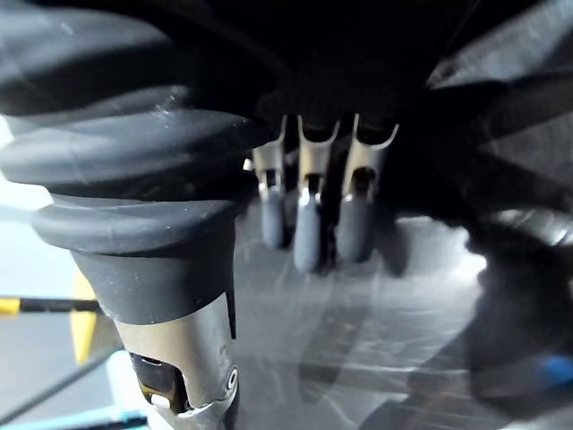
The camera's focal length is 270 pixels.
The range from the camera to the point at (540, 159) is 10.8 cm.
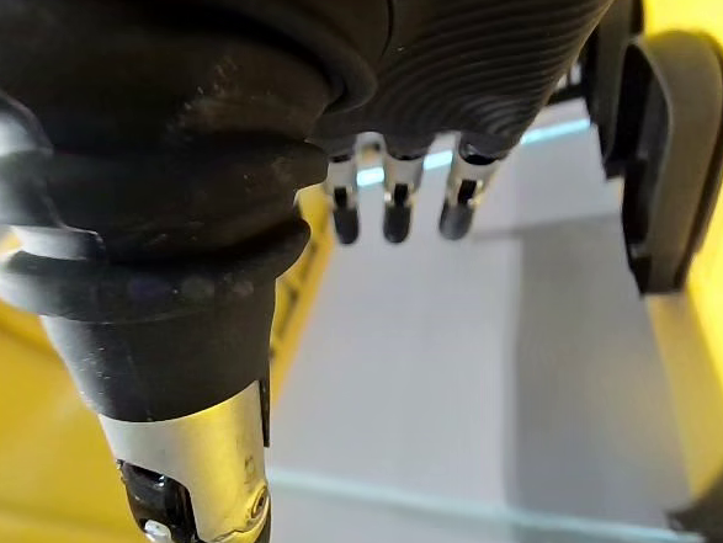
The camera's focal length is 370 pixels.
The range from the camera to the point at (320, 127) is 9.3 cm.
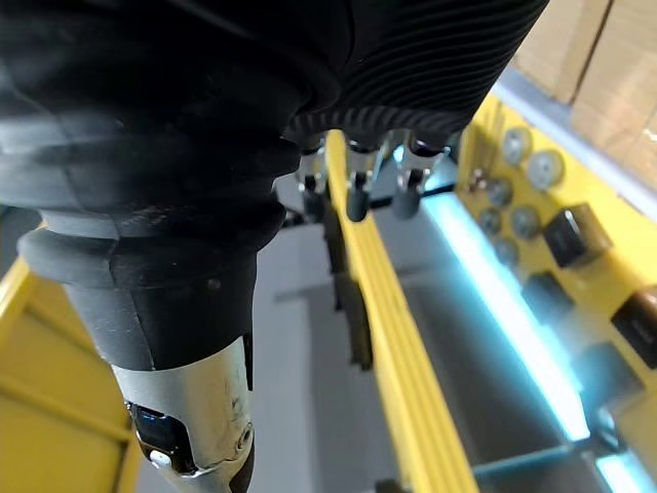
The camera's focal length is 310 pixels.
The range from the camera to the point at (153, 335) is 6.2 cm.
